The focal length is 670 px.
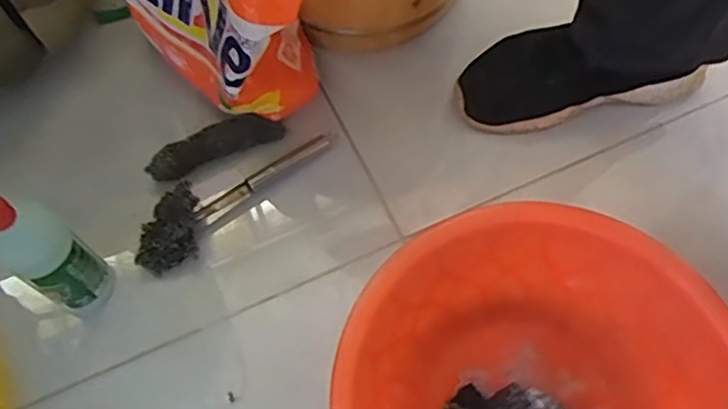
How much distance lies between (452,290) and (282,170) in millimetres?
236

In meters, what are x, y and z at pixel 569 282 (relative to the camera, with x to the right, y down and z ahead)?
(0.202, 0.077, 0.655)

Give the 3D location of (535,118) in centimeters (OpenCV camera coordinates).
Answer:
(20.1, -10.0, 78.2)

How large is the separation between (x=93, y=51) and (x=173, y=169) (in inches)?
8.64

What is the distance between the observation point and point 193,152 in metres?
0.75

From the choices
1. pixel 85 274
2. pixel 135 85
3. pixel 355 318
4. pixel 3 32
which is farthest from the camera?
pixel 135 85

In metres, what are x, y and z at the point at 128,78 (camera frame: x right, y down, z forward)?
(-0.290, -0.155, 0.820)

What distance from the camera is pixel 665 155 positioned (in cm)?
94.3

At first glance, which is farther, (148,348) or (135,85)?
(135,85)

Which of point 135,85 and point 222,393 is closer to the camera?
point 222,393

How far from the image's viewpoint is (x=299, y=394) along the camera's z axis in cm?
70.1

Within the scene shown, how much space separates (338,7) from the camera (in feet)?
2.47

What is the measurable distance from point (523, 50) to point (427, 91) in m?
0.34

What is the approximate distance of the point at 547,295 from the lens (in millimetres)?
708

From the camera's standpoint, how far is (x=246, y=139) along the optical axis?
30.28 inches

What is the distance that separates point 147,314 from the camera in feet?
2.29

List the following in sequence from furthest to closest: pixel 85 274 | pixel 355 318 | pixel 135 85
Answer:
pixel 135 85
pixel 85 274
pixel 355 318

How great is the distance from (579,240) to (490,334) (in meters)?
0.14

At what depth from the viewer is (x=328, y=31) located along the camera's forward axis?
0.80m

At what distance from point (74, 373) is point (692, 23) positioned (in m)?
0.71

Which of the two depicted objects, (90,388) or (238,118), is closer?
(90,388)

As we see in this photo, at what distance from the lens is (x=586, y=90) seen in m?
0.77

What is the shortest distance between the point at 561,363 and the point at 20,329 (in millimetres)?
561
